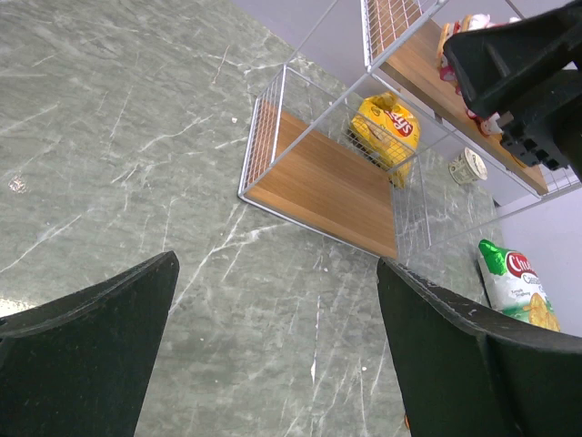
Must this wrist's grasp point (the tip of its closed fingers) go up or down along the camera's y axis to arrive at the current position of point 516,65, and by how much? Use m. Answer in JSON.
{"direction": "up", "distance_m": 0.110}

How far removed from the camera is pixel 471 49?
0.233m

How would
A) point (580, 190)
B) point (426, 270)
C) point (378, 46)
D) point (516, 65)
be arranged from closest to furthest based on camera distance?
1. point (516, 65)
2. point (378, 46)
3. point (426, 270)
4. point (580, 190)

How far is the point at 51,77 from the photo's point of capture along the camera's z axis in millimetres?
391

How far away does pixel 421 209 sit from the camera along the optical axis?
2.437ft

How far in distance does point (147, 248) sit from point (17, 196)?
0.410 feet

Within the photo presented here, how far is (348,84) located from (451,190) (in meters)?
0.360

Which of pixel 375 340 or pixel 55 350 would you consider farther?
pixel 375 340

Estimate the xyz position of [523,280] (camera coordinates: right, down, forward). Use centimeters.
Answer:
(47.0, 12.1, 70.9)

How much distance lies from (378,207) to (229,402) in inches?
15.91

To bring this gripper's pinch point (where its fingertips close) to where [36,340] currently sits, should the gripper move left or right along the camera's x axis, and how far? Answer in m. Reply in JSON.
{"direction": "left", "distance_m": 0.044}

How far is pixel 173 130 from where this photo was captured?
0.457 meters

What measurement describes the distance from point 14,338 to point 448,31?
1.042 feet

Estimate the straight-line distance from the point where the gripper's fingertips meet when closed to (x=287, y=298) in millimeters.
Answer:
317

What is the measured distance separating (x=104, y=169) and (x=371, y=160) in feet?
1.573

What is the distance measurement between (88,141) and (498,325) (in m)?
0.422

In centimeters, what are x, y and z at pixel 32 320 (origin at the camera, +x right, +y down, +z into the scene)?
(-5.8, 2.2, 7.9)

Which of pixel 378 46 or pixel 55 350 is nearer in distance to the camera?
pixel 55 350

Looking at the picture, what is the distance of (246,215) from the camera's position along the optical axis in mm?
471

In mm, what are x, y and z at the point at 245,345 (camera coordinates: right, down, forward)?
(-49, 139, 397)

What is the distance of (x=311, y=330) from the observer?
0.457m

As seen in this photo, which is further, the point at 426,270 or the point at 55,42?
the point at 426,270

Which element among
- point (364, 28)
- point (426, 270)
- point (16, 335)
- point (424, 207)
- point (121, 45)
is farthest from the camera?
point (424, 207)

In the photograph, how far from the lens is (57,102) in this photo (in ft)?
1.258

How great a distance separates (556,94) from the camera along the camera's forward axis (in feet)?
0.620

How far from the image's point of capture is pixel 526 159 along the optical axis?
235 mm

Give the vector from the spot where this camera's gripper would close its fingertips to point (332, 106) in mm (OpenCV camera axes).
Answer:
(46, -125, 187)
